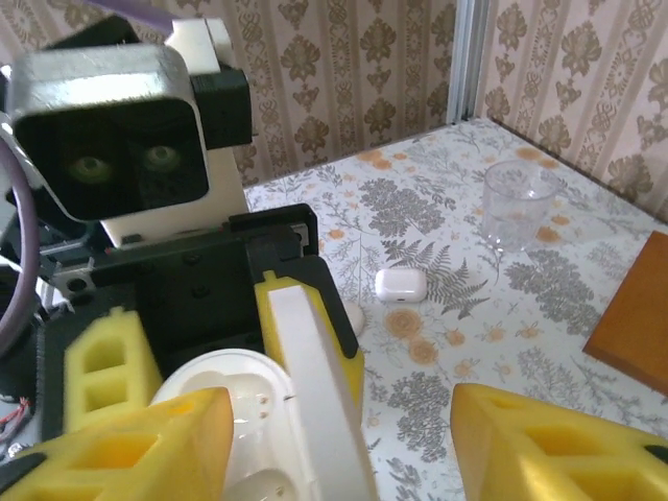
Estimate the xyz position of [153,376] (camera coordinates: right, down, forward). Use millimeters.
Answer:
(-53, 37, 118)

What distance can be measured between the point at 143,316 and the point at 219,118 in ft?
0.236

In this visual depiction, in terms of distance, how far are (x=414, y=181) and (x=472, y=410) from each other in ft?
1.953

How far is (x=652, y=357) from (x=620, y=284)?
109mm

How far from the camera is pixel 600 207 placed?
0.565 meters

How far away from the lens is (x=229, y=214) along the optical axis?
161 mm

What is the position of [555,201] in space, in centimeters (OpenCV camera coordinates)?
(31.4, -6.9, 58.1)

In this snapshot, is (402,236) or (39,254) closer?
(39,254)

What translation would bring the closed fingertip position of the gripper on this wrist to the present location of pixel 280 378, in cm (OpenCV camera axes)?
(-1.6, -0.2, 1.4)

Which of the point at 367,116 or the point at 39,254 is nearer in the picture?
the point at 39,254

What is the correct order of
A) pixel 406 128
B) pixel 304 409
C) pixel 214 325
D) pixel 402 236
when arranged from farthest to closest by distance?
pixel 406 128, pixel 402 236, pixel 214 325, pixel 304 409

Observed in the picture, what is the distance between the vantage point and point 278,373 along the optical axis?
0.108 meters

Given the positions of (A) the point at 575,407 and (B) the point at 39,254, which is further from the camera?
(A) the point at 575,407

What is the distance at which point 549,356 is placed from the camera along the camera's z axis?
1.342 feet

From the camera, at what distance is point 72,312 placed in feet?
0.400

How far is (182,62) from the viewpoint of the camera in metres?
0.107

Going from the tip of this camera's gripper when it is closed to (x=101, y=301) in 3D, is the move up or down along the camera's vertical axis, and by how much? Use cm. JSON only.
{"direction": "up", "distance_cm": 2.0}

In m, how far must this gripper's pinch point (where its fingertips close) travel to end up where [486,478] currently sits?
0.033

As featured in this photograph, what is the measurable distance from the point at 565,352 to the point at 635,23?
1.382ft

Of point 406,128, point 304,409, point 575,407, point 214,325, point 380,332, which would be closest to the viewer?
point 304,409

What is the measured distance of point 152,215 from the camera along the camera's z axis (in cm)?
14.8

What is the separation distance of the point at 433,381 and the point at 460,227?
241 millimetres

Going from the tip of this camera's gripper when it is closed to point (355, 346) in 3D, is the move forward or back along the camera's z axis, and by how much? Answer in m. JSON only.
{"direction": "forward", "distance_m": 0.030}

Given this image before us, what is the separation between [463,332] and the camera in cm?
43.9

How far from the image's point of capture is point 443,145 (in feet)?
2.376

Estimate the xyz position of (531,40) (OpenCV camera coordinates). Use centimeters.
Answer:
(31.5, -33.9, 65.1)
